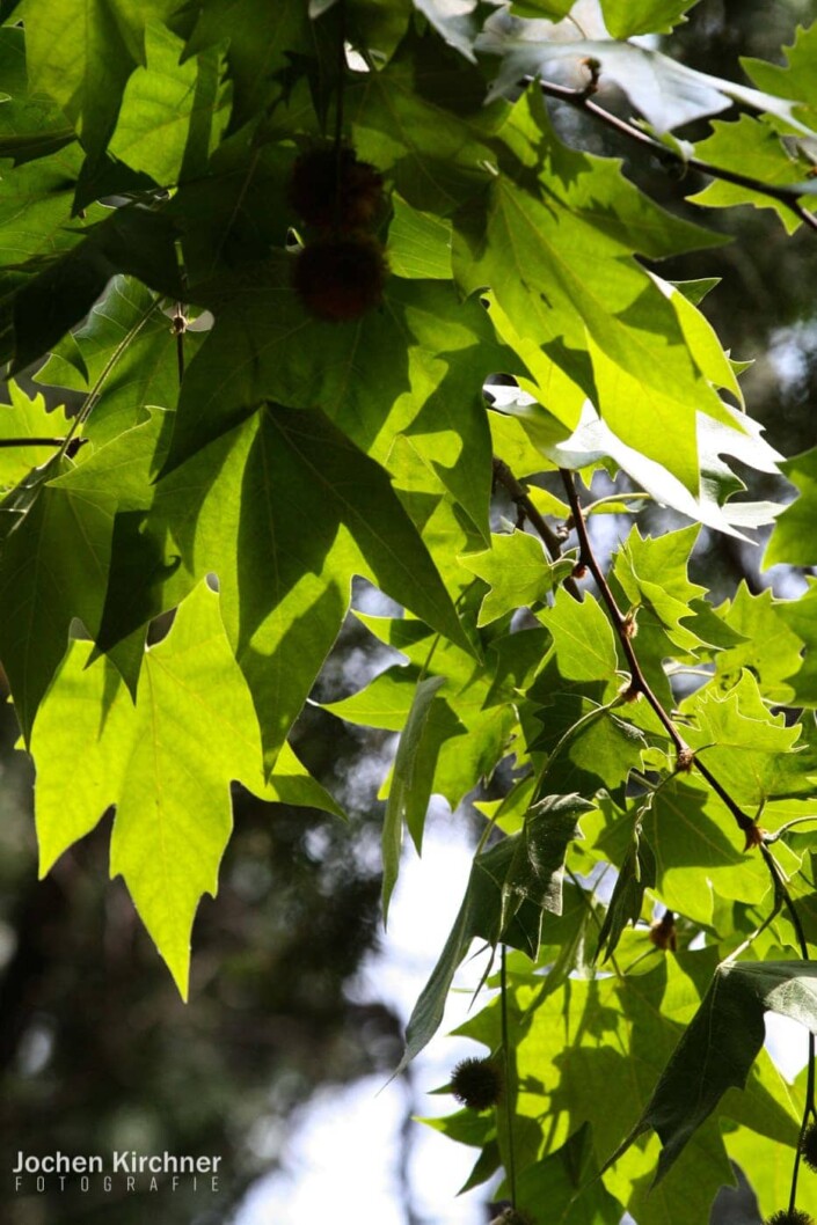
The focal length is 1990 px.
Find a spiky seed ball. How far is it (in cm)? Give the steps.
Pixel: (335, 189)
Endpoints: (292, 173), (381, 206)
Apparent size = √((381 − 292)² + (206 − 173)²) = 95 px
Actual size ≈ 2.8 cm
Depth = focal length × actual size ÷ apparent size = 1990 × 2.8 ÷ 95 = 58.7 cm
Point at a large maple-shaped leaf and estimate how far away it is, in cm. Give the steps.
Pixel: (158, 768)
Endpoints: (180, 989), (202, 585)
Apparent size = √((202 − 180)² + (989 − 585)²) = 405 px
Actual size ≈ 15.1 cm
Depth = focal length × actual size ÷ apparent size = 1990 × 15.1 ÷ 405 = 74.2 cm
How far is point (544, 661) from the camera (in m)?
0.737
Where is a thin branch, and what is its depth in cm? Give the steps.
Pixel: (636, 670)
Endpoints: (563, 468), (748, 846)
Apparent size = √((748 − 563)² + (846 − 468)²) = 421 px
Actual size ≈ 14.9 cm
Depth = focal length × actual size ÷ apparent size = 1990 × 14.9 ÷ 421 = 70.4 cm
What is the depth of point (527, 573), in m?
0.709
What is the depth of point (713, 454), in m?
0.663
